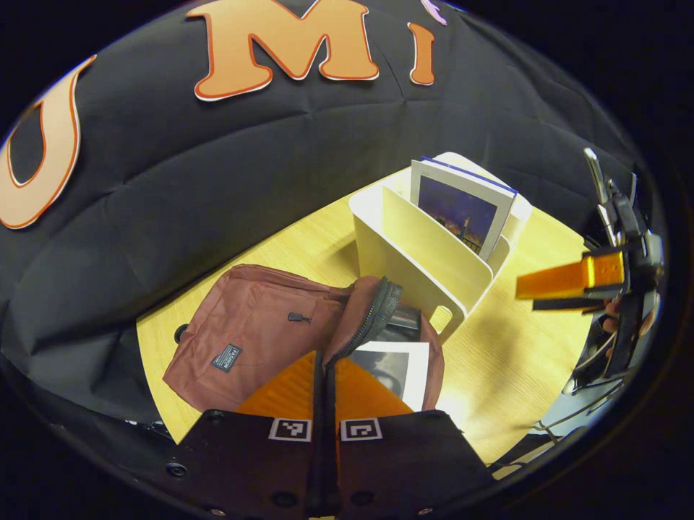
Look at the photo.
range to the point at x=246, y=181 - 38 cm.
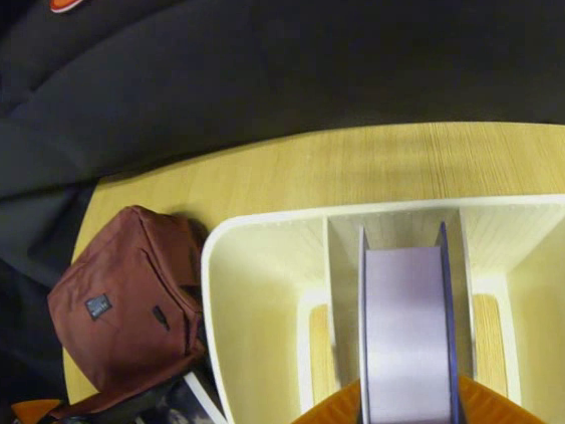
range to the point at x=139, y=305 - 33 cm.
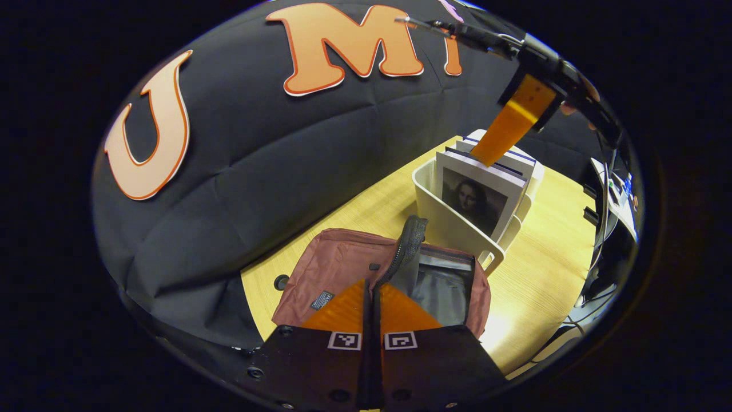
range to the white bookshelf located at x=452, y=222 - 32 cm.
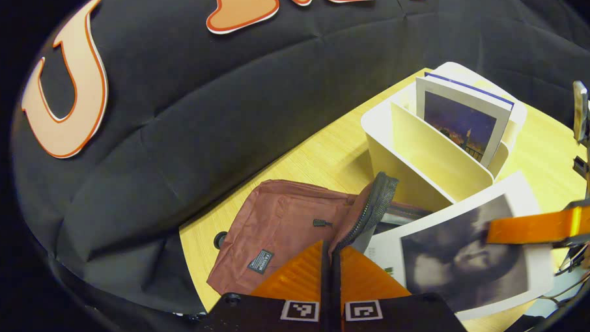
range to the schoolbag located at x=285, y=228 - 37 cm.
